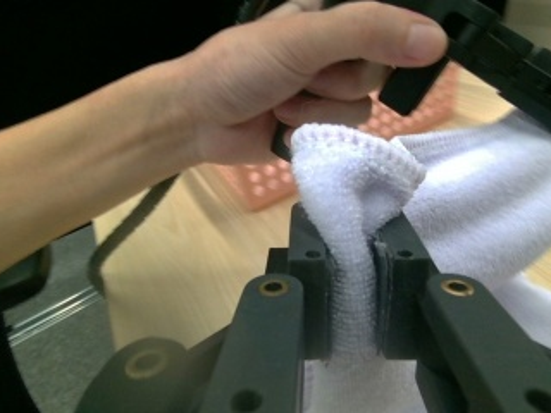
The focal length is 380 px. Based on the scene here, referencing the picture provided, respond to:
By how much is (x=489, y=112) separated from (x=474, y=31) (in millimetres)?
309

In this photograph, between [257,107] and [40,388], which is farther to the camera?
[40,388]

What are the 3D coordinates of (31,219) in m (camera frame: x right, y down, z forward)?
(-0.125, 0.007, 0.204)

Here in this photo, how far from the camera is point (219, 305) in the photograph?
0.285m

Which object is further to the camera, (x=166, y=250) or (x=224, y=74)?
(x=166, y=250)

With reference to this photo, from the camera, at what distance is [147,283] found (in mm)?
325

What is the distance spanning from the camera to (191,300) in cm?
29.7

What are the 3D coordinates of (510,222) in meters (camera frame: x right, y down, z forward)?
(0.066, 0.005, 0.099)

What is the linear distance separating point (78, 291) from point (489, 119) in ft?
4.602

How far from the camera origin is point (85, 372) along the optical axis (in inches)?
43.23

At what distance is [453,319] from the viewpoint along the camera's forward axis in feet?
0.196

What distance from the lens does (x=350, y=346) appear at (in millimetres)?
85

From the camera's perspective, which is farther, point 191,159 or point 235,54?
point 191,159

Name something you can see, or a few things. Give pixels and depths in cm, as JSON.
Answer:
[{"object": "towel", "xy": [357, 184], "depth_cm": 9.2}]

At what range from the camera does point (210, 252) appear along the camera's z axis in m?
0.337

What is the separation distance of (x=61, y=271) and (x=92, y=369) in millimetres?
525

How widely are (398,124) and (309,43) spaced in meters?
0.273

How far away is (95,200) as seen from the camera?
20.6 cm
